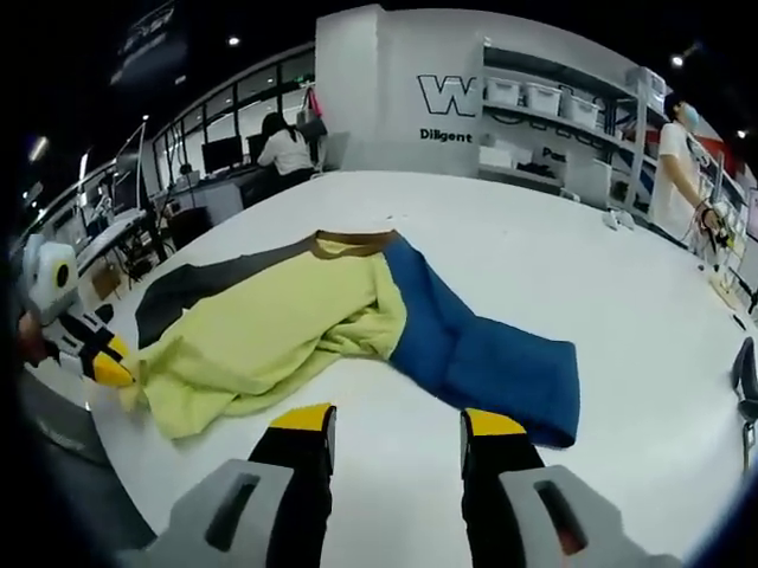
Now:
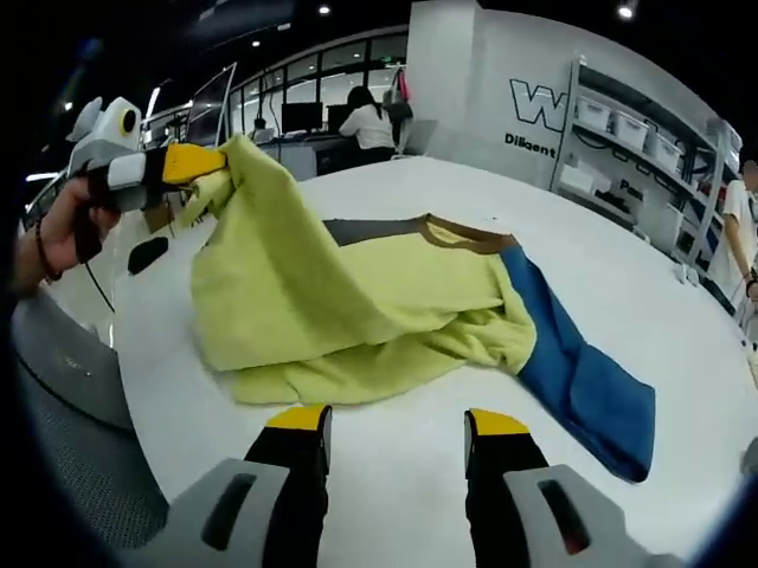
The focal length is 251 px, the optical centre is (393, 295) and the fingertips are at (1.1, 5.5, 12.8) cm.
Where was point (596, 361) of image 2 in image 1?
[486, 332]
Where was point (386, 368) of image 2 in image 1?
[278, 373]
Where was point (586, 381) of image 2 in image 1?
[471, 354]
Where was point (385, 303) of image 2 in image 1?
[274, 321]
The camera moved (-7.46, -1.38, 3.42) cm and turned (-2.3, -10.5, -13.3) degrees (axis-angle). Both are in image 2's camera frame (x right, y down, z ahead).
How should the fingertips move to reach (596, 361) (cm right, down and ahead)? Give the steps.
In image 1: (486, 332)
Lens distortion: too large to triangulate
Depth by eye ≈ 17.3 cm
Right of the camera ≈ 19.1 cm
Down from the camera ≈ 6.2 cm
Offset = (right, down, depth) - fingertips = (19.1, 6.2, 17.3) - (1.1, 5.5, 12.8) = (18.0, 0.7, 4.5) cm
Between the fingers? no
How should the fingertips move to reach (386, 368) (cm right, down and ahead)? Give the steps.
In image 1: (278, 373)
Lens distortion: too large to triangulate
Depth by eye ≈ 17.8 cm
Right of the camera = (x - centre x) · depth / focal length = (386 - 393) · 17.8 / 251 = -0.5 cm
Down from the camera = (y - centre y) · depth / focal length = (368 - 295) · 17.8 / 251 = 5.2 cm
Offset = (right, down, depth) - fingertips = (-0.5, 5.2, 17.8) - (1.1, 5.5, 12.8) = (-1.6, -0.3, 5.0) cm
Between the fingers? no
